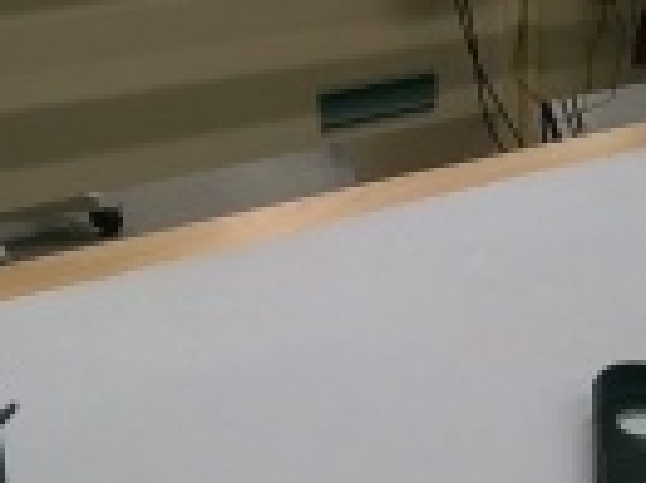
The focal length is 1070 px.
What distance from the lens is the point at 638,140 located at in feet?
2.095

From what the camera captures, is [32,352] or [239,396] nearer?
[239,396]

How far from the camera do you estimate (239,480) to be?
311 mm

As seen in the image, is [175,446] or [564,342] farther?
[564,342]

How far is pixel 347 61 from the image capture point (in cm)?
167.4

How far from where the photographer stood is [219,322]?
41.5 cm

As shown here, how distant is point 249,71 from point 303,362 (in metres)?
1.267

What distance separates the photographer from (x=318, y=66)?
1654 mm

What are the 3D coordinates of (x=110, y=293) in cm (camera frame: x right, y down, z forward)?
(-8.6, 2.2, 44.9)

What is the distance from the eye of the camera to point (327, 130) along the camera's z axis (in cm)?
170.2

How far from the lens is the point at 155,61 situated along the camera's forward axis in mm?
1543

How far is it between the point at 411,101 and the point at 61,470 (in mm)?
1470

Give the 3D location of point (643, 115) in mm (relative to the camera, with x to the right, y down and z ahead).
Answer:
(578, -223, 1917)

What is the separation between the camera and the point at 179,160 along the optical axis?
1.605 meters

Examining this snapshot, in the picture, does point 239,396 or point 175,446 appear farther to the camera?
point 239,396

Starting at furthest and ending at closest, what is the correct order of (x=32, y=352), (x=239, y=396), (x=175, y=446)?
(x=32, y=352), (x=239, y=396), (x=175, y=446)

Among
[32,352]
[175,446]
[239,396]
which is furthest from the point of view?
[32,352]

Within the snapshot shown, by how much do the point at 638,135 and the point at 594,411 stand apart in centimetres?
37.2

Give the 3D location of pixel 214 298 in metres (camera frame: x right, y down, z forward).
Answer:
(-0.043, 0.024, 0.439)

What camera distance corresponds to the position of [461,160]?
186.0cm

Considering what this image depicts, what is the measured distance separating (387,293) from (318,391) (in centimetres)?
8.3

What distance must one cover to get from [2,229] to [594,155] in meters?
1.766

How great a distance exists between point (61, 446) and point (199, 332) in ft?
0.282
